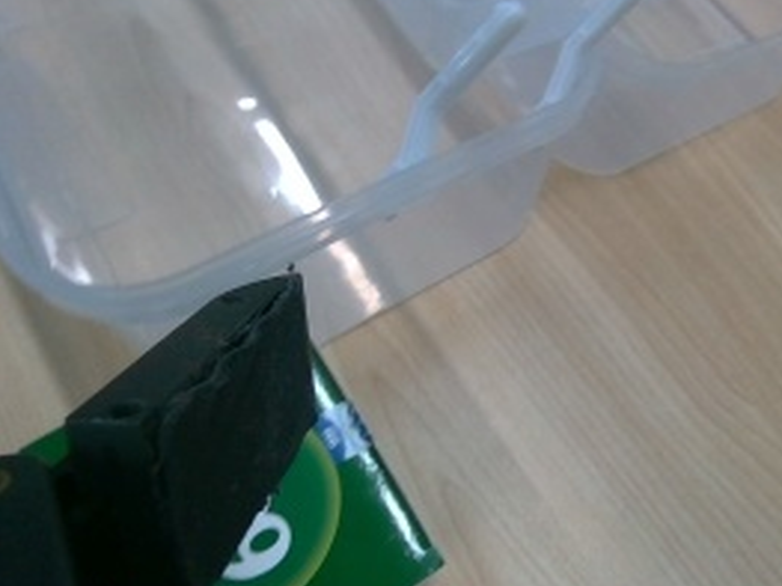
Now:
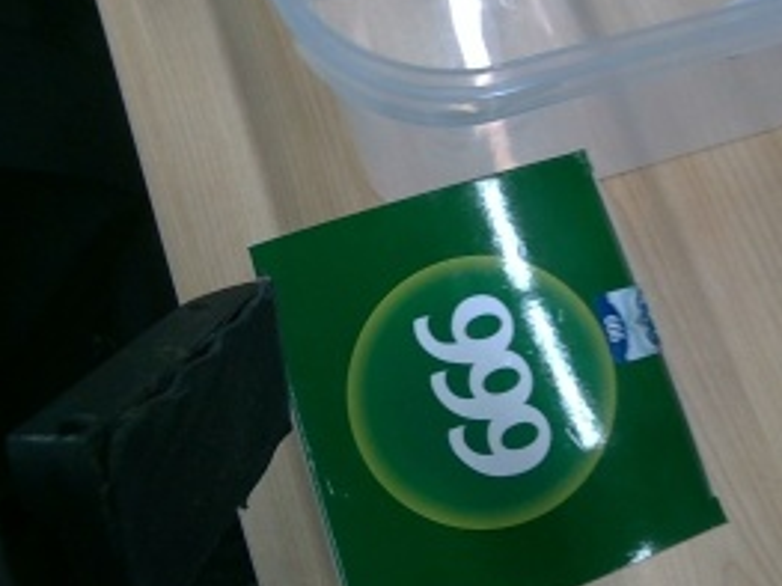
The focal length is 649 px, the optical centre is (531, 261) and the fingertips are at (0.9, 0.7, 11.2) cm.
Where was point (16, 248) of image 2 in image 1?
out of view
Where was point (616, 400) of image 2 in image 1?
[340, 491]
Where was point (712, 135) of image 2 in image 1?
[451, 264]
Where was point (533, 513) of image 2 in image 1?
out of view
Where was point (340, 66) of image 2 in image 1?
[88, 302]
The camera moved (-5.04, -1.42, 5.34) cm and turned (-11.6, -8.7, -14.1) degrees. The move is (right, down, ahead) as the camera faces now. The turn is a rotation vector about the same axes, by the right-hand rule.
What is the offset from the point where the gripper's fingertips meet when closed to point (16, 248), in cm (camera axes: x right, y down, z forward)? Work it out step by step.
Same point in image 1: out of view, so can't triangulate
Depth ≈ 22.9 cm
Right of the camera ≈ -18.4 cm
Down from the camera ≈ -0.5 cm
From the fingertips = (right, down, depth) − fingertips = (-18.4, -0.5, 22.9) − (0.9, 0.7, 11.2) = (-19.3, -1.2, 11.7) cm
Would closing now pinch that exact spot? no
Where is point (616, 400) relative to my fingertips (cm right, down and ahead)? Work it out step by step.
Same point in image 1: (340, 491)
Lens distortion: small
Without the rotation = (340, 491) rotated by (11.6, 8.7, 14.1) degrees = (418, 310)
Disparity in x = 418 − 616 = -198 px
Pixels from centre = 418 − 531 = -113 px
Depth = (focal length × move right − pixels from centre × move ahead) ÷ disparity = (649 × (-5.04) − (-113) × 5.34) ÷ (-198) = (-3270.96 − (-603.42)) ÷ (-198) = -2667.54 ÷ (-198) = 13.5 cm
Right of the camera = (x − centre x) × depth ÷ focal length = (616 − 531) × 13.5 ÷ 649 = 1.8 cm
Down from the camera = (y − centre y) × depth ÷ focal length = (400 − 261) × 13.5 ÷ 649 = 2.9 cm
From the fingertips = (right, down, depth) − fingertips = (1.8, 2.9, 13.5) − (0.9, 0.7, 11.2) = (0.9, 2.2, 2.3) cm
Would closing now pinch that exact spot? no
